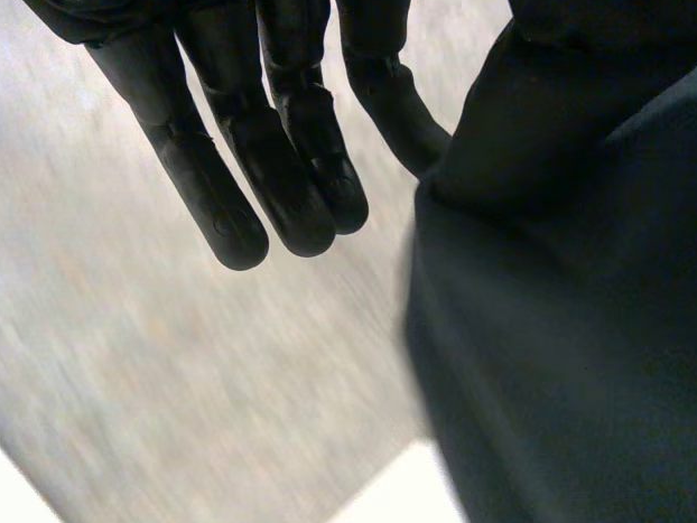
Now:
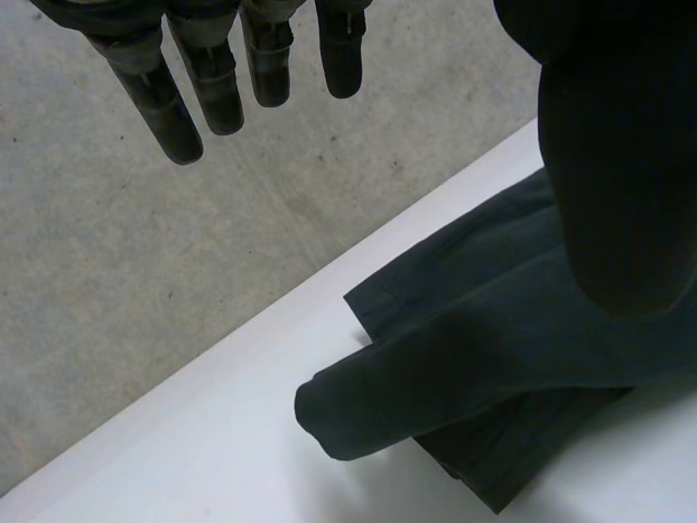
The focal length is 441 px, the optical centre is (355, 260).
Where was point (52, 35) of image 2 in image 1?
[278, 260]
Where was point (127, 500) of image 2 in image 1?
out of view
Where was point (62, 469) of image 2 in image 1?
out of view
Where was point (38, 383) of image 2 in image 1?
out of view
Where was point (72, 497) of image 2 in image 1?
out of view
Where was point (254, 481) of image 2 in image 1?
out of view
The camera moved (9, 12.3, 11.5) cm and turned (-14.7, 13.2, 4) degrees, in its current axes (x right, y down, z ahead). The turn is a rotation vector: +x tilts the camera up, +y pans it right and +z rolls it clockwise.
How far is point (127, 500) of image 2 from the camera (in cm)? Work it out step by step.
Same point in image 1: out of view, so can't triangulate
Depth by eye ~ 45.2 cm
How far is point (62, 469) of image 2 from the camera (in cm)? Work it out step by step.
Same point in image 1: out of view, so can't triangulate
Depth by eye ~ 58.9 cm
